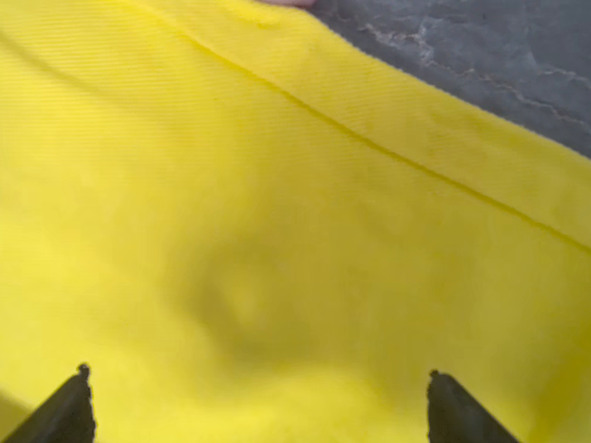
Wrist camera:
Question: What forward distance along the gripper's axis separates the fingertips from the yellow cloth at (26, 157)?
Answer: Looks like 5.0 centimeters.

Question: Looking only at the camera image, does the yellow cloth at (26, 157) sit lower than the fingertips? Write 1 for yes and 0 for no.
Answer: 0.

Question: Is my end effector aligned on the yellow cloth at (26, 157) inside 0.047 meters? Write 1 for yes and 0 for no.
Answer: 0

